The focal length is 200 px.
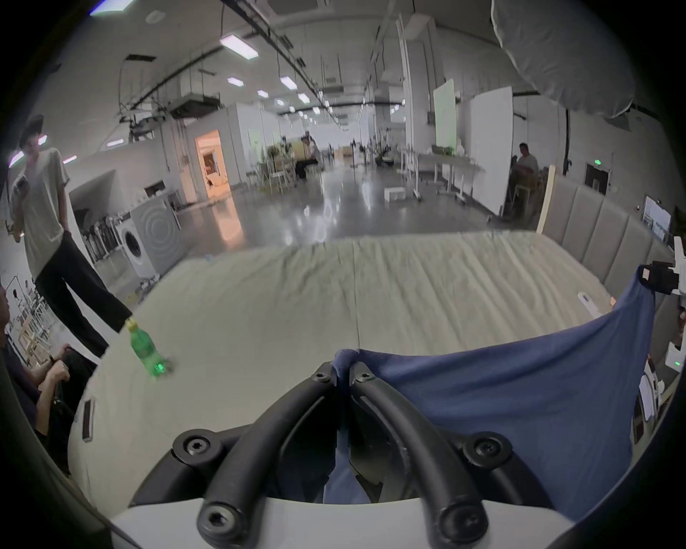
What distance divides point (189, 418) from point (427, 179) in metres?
5.220

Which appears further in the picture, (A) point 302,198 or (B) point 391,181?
(B) point 391,181

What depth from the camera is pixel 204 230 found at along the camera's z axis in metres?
3.060

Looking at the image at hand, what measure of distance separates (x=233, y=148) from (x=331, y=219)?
5.438 m

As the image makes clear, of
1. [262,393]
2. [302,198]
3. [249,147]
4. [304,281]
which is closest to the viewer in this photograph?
[262,393]

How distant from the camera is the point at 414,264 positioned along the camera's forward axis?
2.069ft

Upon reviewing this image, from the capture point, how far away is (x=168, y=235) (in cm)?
174.1

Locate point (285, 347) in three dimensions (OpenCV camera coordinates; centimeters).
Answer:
(-12.7, 15.7, 41.7)

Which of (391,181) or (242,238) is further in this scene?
(391,181)

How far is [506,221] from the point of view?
2.147m

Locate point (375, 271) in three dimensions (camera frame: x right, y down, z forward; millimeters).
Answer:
(98, -13, 621)

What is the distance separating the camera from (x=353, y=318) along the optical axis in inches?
18.45

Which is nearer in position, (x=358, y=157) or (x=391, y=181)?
(x=391, y=181)

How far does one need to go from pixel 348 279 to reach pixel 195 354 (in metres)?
0.471

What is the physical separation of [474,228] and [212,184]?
7692mm

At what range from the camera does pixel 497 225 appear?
204.2cm

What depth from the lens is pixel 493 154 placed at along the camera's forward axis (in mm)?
1950

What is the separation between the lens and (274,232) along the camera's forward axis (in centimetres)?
246.2

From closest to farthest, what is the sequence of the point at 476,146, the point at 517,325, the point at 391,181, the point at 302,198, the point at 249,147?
the point at 517,325, the point at 476,146, the point at 302,198, the point at 391,181, the point at 249,147

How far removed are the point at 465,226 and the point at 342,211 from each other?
164.2cm

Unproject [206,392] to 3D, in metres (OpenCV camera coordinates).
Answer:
(-0.289, 0.246, 0.318)

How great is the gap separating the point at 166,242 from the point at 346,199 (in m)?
2.713

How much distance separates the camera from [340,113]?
5276mm
